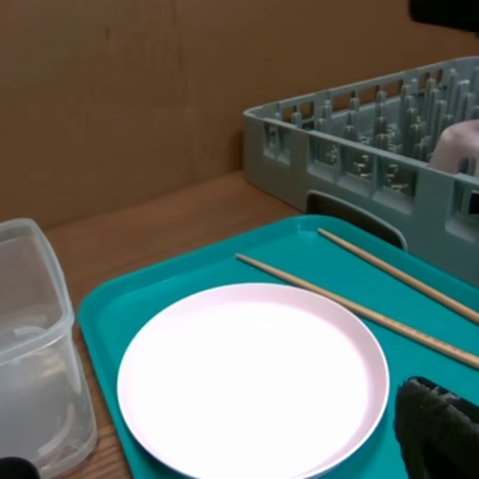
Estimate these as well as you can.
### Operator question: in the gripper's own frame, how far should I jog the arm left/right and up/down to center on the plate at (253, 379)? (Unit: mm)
45 right / 157 down

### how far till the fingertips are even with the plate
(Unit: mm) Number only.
167

